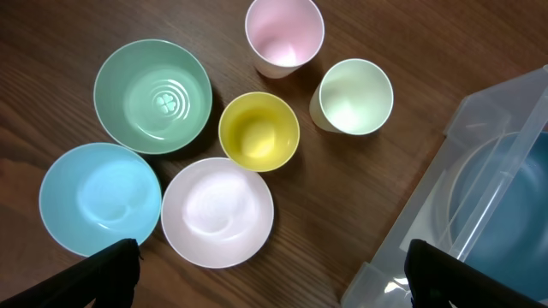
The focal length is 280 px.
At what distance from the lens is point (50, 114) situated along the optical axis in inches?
12.78

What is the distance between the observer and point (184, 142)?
0.310 meters

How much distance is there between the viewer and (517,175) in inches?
14.63

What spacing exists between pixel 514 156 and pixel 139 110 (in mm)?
388

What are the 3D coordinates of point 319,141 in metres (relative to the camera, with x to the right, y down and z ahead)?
(0.059, -0.017, 0.359)

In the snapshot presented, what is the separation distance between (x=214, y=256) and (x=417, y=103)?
1.073 feet

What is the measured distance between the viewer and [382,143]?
369mm

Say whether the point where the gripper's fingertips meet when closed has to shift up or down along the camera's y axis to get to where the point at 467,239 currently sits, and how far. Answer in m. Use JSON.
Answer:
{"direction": "down", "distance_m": 0.040}

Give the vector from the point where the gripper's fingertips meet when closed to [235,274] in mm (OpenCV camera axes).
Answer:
(-47, 116, 251)

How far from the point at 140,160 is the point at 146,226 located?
0.255ft

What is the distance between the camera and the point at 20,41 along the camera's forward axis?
0.322 metres

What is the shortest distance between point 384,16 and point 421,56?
0.246 ft

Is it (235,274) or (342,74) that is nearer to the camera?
(342,74)

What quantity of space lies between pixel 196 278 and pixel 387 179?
0.276 metres

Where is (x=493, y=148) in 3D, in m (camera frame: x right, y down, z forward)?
(0.215, -0.006, 0.270)

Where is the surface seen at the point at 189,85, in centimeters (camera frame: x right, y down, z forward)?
(-10.3, -8.4, 33.9)

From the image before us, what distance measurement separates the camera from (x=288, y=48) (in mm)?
352

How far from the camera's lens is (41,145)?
323 mm

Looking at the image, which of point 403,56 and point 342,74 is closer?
point 342,74

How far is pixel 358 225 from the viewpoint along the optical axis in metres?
0.365

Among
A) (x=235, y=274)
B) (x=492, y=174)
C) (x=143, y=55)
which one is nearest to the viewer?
(x=492, y=174)

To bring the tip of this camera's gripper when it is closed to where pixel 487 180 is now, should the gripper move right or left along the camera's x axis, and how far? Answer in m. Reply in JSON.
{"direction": "right", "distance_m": 0.195}

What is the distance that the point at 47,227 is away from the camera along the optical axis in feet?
0.939

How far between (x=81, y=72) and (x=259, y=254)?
308mm

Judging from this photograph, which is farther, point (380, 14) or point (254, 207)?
point (380, 14)

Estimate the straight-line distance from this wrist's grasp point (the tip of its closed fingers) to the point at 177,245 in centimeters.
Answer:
24.5

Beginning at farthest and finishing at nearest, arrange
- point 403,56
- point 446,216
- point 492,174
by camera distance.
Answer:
point 403,56 > point 446,216 > point 492,174
